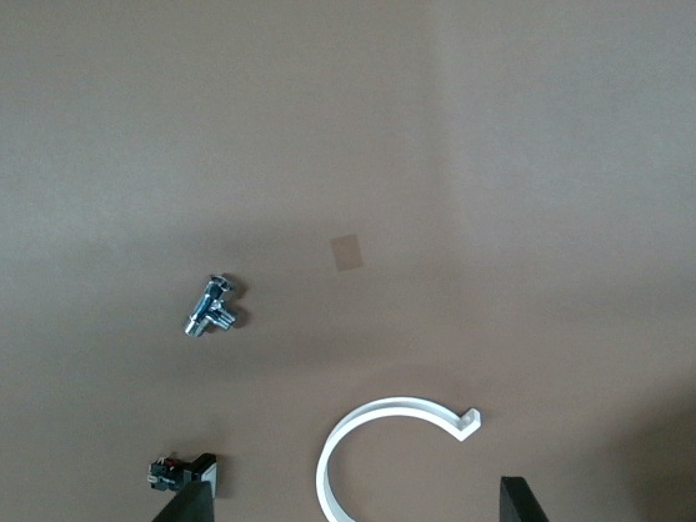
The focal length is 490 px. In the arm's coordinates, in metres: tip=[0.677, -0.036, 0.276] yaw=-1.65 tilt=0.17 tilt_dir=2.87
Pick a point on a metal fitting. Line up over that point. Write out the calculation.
Metal fitting: at (214, 306)
Where the gripper would land: (387, 296)
Gap right in the image ~ -0.153 m
Gap up in the image ~ -0.003 m
Image right, in the arm's axes = (cos(yaw), sin(yaw)) = (cos(-1.65), sin(-1.65)) = (-0.079, -0.997)
Image up, in the arm's axes = (-sin(yaw), cos(yaw)) = (0.997, -0.079)
Move = gap right * image right + gap up * image up = -0.153 * (-0.079, -0.997) + (-0.003) * (0.997, -0.079) = (0.009, 0.153) m
Target = tip + move = (0.677, -0.036) + (0.009, 0.153) = (0.686, 0.117) m
Length of the move = sqrt(0.009**2 + 0.153**2) = 0.153 m
Lined up to begin with (within 0.02 m)? 0.153 >= 0.02, so no
